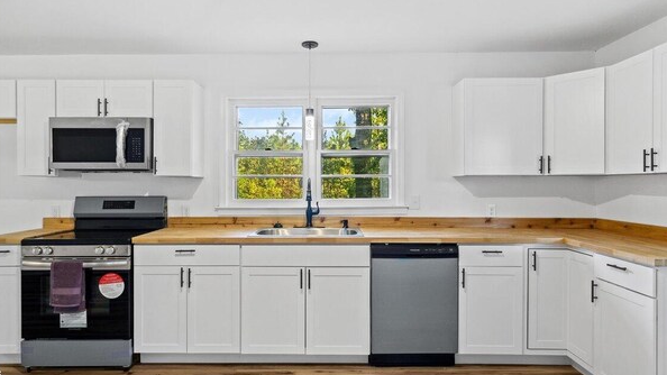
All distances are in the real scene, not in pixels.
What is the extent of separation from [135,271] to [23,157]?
136 centimetres

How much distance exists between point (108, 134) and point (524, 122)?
318 cm

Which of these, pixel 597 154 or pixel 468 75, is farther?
pixel 468 75

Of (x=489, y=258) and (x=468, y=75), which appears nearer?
(x=489, y=258)

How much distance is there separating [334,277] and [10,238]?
224 cm

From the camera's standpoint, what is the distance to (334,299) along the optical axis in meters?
2.90

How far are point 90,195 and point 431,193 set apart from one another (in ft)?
9.45

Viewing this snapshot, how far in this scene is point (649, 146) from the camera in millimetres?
2583

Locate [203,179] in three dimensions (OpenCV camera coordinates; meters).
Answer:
(-1.10, -0.07, 3.56)

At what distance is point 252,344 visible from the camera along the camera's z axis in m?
2.90

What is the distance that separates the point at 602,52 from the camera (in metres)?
3.46

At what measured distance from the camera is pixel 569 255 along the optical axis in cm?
285

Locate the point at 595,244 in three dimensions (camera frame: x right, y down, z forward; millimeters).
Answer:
(1600, 346, 2582)

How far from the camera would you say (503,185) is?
354 cm

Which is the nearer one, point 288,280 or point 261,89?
point 288,280

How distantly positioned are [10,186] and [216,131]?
1779 millimetres

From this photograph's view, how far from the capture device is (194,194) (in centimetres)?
355

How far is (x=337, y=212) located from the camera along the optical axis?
11.7ft

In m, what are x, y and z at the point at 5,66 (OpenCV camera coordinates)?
(-2.77, -1.02, 3.52)

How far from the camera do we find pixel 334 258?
2.90 m

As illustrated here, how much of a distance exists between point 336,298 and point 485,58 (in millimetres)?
2337
